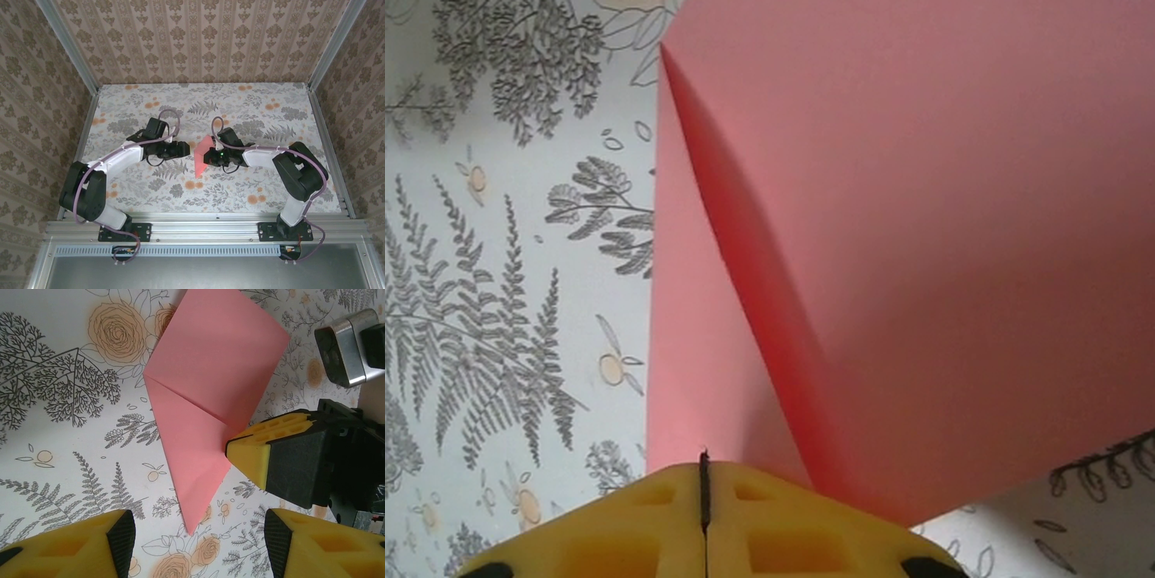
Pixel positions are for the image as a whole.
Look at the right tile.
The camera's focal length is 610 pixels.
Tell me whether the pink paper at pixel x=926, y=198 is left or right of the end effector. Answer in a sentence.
With the gripper as reference, the pink paper at pixel x=926, y=198 sits to the right.
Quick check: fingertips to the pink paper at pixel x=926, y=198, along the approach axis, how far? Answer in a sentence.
The fingertips would draw even with the pink paper at pixel x=926, y=198 after a forward move of 0.5in.
